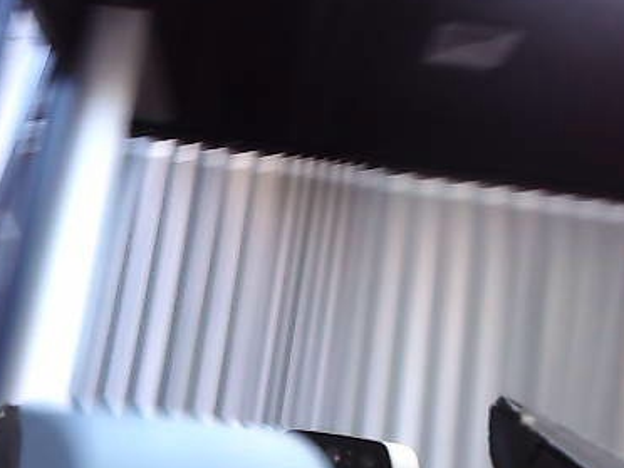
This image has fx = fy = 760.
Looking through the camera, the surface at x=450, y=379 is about 2.92 meters away.
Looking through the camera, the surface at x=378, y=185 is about 3.12 meters away.
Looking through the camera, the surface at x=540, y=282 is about 3.02 meters away.
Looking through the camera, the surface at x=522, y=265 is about 3.04 meters away.
